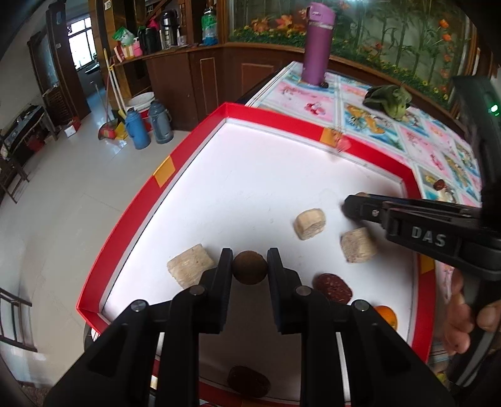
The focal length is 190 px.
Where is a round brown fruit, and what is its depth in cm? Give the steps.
Location: (249, 272)
Edge pixels: (250, 250), (250, 285)
Apparent span = 285 - 250 = 35 px
Physical span ≈ 2.1 cm
Depth = focal length · physical span / apparent span = 190 · 2.1 / 35 = 11.4 cm
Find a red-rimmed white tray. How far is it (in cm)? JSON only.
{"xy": [199, 146], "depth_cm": 18.7}
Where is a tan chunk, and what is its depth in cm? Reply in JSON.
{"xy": [189, 265], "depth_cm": 10.4}
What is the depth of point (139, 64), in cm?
121.2
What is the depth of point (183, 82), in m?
1.087
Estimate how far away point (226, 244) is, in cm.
13.6
